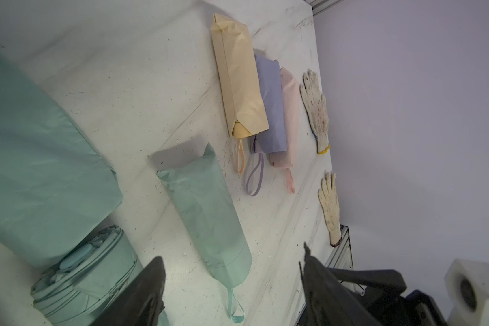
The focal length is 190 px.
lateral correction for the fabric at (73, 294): Left
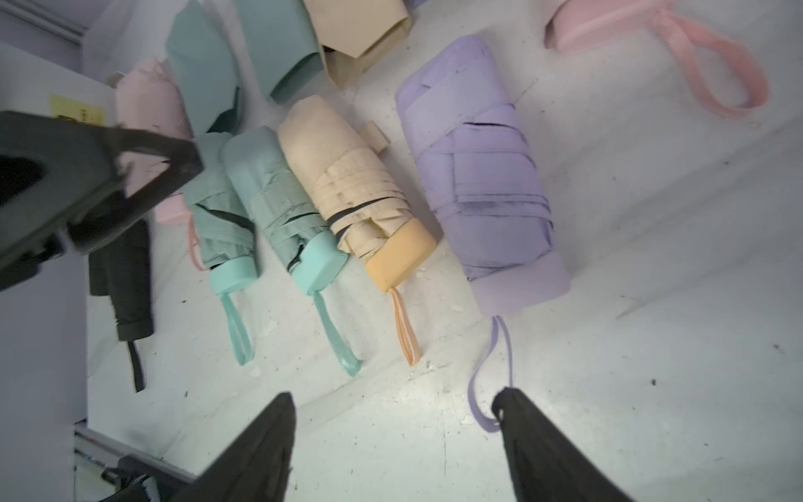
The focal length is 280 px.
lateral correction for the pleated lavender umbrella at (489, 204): Right
